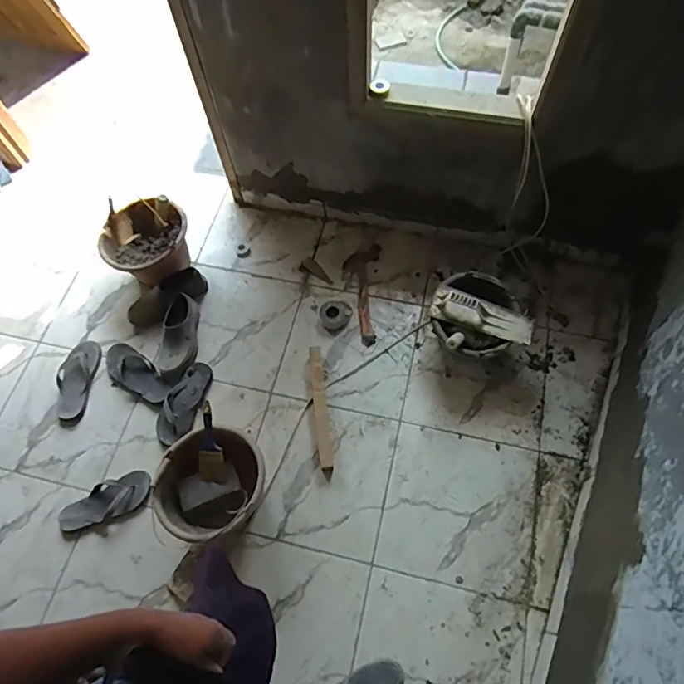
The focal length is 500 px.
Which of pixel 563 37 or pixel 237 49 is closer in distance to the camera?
pixel 563 37

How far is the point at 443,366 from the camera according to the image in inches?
61.85

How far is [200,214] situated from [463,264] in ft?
3.238

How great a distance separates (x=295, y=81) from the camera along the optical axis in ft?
4.454

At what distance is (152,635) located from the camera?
0.483m

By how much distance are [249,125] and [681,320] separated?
128.7 cm

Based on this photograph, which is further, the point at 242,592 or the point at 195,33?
the point at 195,33

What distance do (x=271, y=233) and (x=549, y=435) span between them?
1144 mm

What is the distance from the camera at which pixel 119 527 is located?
55.87 inches

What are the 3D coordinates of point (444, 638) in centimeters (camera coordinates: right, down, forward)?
(25.5, 74.0, 125.6)

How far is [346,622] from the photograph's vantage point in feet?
4.186

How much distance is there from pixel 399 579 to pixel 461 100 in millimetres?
1284

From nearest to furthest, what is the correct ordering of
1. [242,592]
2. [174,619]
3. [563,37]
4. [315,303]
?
[174,619] < [242,592] < [563,37] < [315,303]

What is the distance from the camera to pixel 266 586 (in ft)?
4.350

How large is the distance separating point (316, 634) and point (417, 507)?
410 mm

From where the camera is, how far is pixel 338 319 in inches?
64.63

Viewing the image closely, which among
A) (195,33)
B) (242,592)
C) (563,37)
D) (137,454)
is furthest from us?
(137,454)

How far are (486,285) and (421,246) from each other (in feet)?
1.138

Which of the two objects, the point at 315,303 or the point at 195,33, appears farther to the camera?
the point at 315,303

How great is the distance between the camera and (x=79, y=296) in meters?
1.743

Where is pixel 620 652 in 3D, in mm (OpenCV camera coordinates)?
(477, 532, 863)

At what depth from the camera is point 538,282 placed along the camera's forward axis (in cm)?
166.7

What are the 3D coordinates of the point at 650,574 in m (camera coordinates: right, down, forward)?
(0.530, 0.400, 0.866)
